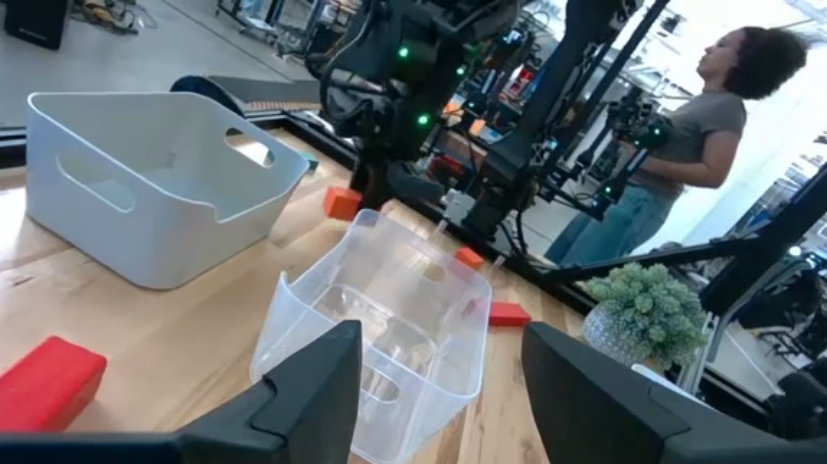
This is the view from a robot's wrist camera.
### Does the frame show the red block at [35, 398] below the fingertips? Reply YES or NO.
YES

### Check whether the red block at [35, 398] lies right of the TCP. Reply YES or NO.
NO

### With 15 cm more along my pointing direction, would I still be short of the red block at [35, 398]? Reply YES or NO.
NO

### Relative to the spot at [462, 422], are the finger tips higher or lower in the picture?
higher

